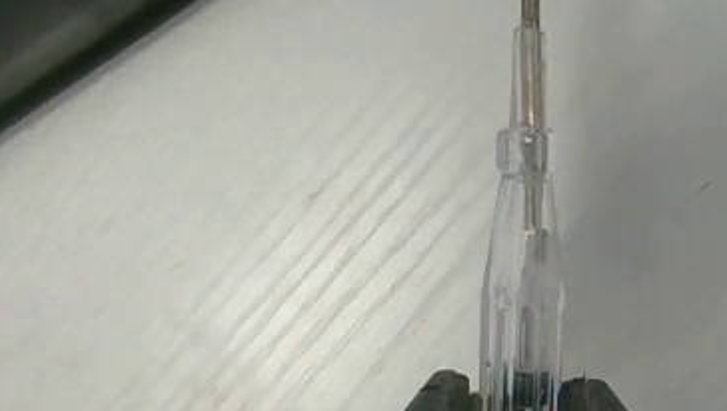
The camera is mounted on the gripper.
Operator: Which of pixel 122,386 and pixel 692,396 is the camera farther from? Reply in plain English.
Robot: Comparing how far pixel 122,386 and pixel 692,396 are from the camera, the farther is pixel 122,386.
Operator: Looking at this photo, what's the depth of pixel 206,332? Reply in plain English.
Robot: From where the picture was taken, pixel 206,332 is about 19.4 cm away.
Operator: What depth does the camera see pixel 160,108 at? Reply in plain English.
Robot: From the lens, pixel 160,108 is about 19.1 cm away.
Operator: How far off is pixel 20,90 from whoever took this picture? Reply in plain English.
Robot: Seen from the camera, pixel 20,90 lies at a depth of 18.4 cm.
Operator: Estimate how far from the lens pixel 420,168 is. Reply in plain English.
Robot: The depth of pixel 420,168 is 18.0 cm.
